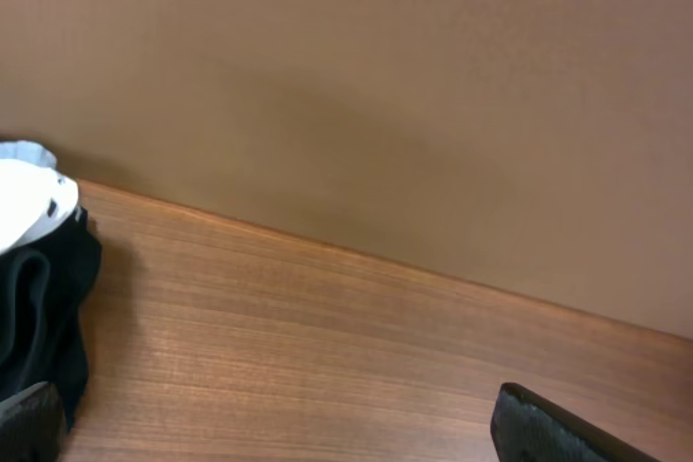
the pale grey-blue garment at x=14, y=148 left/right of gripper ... left
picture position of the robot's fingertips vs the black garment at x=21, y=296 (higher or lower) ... lower
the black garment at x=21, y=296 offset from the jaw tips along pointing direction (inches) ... 6.1
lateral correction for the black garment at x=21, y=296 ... left
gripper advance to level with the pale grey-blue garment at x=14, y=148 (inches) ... 12.4
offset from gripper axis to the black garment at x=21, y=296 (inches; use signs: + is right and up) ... (-6.2, -2.8)
